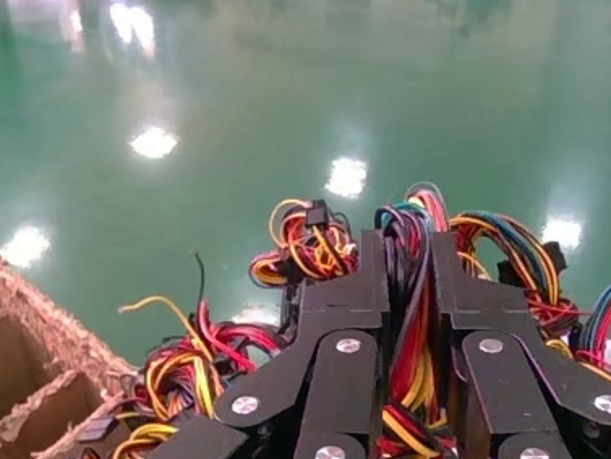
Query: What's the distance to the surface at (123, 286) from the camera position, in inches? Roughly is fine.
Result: 87 in, roughly.
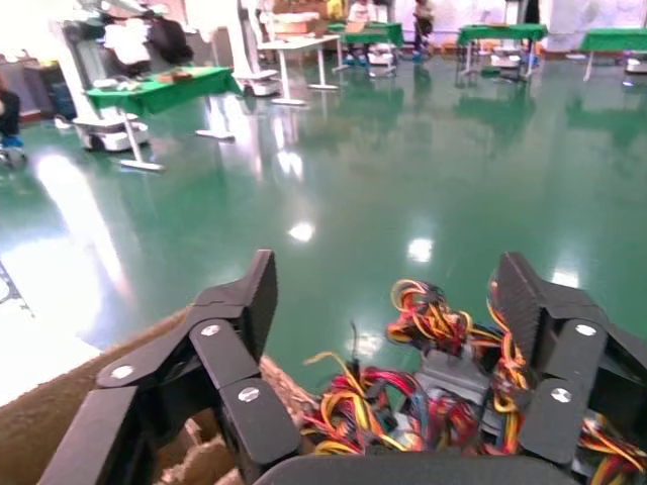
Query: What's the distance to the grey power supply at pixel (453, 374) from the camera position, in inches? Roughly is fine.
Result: 16 in, roughly.
